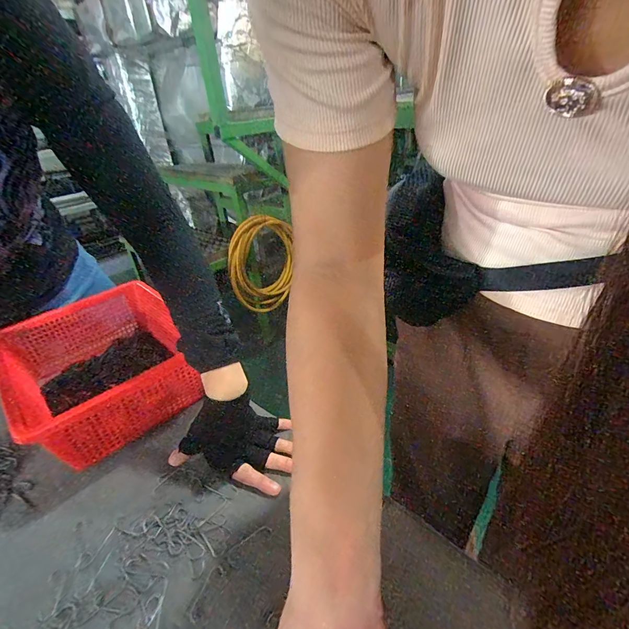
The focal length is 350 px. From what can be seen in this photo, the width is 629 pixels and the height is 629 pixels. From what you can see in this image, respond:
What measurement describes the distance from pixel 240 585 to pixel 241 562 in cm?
1.9

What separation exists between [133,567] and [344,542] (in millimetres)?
261

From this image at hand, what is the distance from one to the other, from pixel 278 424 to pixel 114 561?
0.698 ft

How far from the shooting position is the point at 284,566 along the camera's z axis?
0.32 metres

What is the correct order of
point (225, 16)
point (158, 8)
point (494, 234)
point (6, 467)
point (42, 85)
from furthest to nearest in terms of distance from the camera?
point (225, 16), point (158, 8), point (6, 467), point (42, 85), point (494, 234)

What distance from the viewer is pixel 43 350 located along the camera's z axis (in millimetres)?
580

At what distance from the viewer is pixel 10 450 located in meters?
0.47

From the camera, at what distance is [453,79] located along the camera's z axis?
18.4 centimetres

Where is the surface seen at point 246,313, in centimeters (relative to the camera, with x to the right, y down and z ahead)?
(-28.0, -0.5, 146.9)

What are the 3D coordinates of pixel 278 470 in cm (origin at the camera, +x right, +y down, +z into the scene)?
(-4.1, 18.0, 40.8)

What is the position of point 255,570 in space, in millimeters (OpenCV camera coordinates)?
(-54, 234, 324)

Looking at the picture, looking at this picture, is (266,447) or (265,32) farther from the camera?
(266,447)

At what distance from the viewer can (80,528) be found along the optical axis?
37.1 cm

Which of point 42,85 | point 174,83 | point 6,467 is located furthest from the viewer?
point 174,83

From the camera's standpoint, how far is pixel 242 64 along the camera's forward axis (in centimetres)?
177.5

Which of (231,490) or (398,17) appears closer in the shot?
(398,17)

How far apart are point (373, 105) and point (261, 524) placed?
0.38 meters

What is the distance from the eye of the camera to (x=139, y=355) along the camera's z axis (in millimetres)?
632

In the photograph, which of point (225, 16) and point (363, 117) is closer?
point (363, 117)

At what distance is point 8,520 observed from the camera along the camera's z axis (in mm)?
387

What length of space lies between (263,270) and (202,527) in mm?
1188

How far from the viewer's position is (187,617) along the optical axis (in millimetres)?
301

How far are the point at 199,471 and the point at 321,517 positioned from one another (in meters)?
0.27
